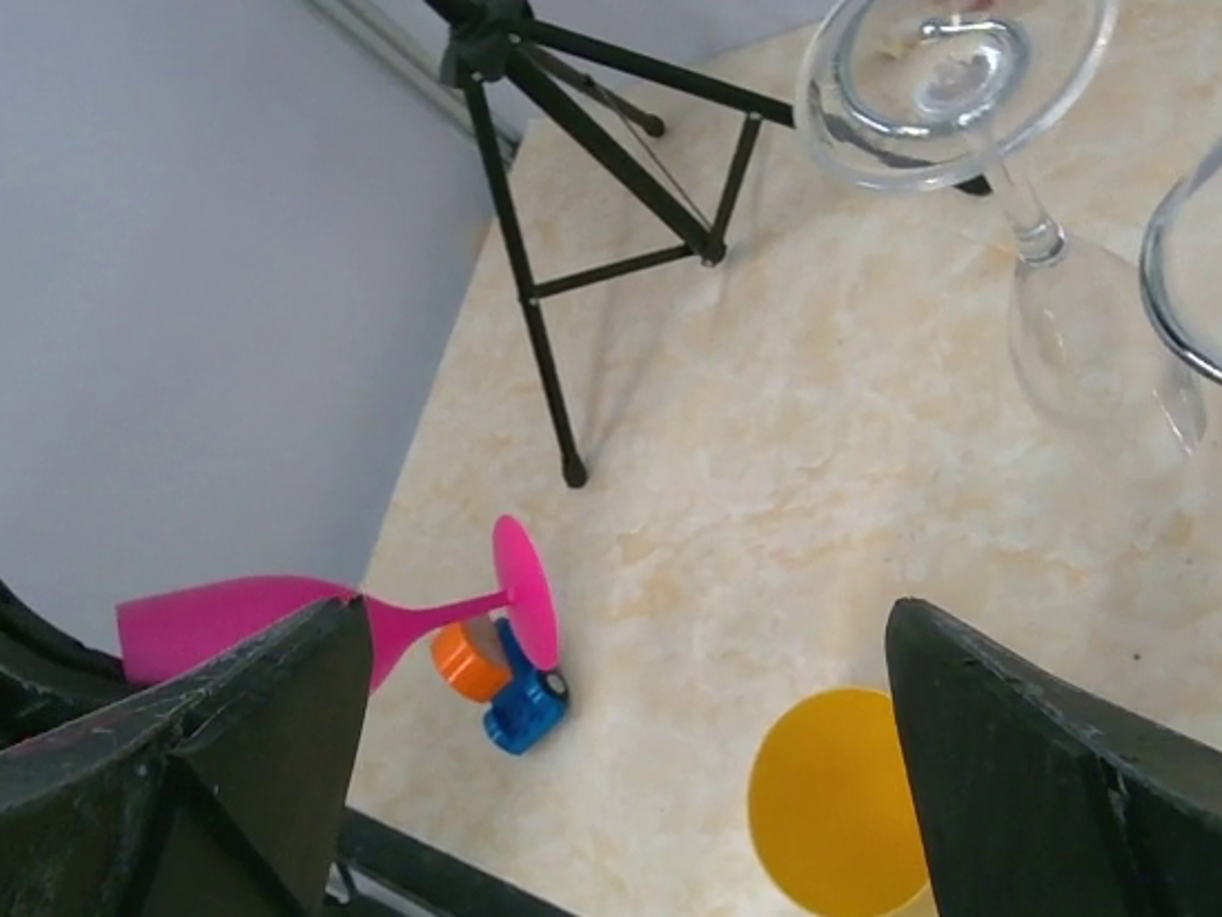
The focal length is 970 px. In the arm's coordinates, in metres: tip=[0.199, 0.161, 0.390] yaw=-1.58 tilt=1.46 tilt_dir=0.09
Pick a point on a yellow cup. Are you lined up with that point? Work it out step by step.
Yellow cup: pixel (831, 804)
Going straight down, the gripper lands at: (1187, 904)
Error right in the picture ≈ -0.088 m
Error up in the picture ≈ 0.028 m
Picture right, in the arm's axes = (cos(yaw), sin(yaw)) = (cos(-1.58), sin(-1.58)) = (-0.009, -1.000)
Picture up, in the arm's axes = (-sin(yaw), cos(yaw)) = (1.000, -0.009)
Move = error right · picture right + error up · picture up = -0.088 · (-0.009, -1.000) + 0.028 · (1.000, -0.009) = (0.029, 0.088) m
New position = tip + move = (0.199, 0.161) + (0.029, 0.088) = (0.228, 0.249) m
Distance to move = √(0.029² + 0.088²) = 0.093 m
Lined up (within 0.02 m)? 0.093 ≥ 0.02, so no
